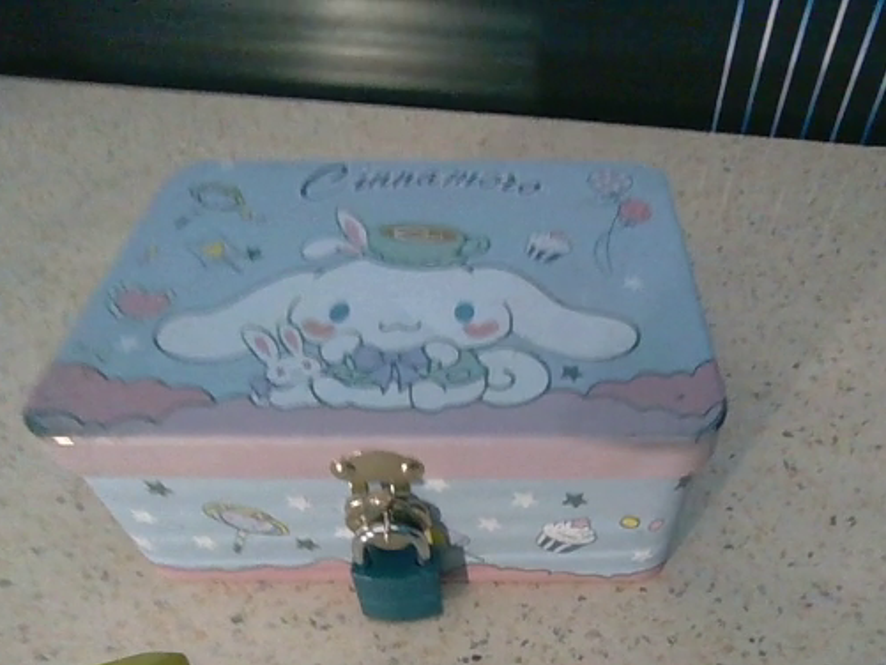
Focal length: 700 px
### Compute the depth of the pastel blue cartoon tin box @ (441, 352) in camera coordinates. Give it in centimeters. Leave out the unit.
18.2

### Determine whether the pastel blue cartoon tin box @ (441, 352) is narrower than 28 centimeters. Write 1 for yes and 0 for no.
1

